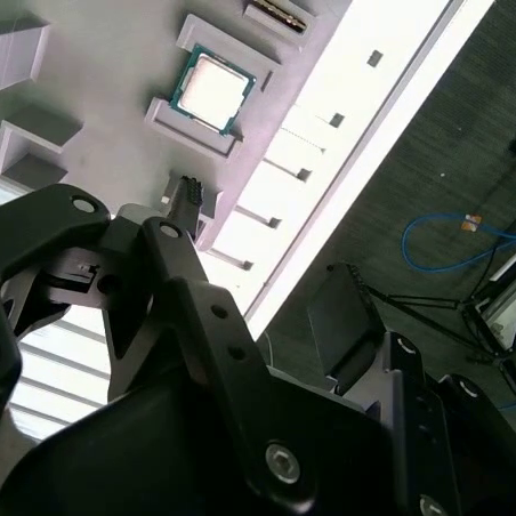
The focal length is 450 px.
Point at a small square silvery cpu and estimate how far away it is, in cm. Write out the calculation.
Location: (214, 88)
Opposite edges: (183, 74), (241, 106)
Size in pixels = sqrt((241 - 183)**2 + (106 - 74)**2) = 66 px
Physical size ~ 3.7 cm
Distance = focal length * physical size / size in pixels = 450 * 3.7 / 66 = 25.2 cm
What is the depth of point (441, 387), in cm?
11.3
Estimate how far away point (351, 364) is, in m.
0.128
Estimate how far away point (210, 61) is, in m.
0.245
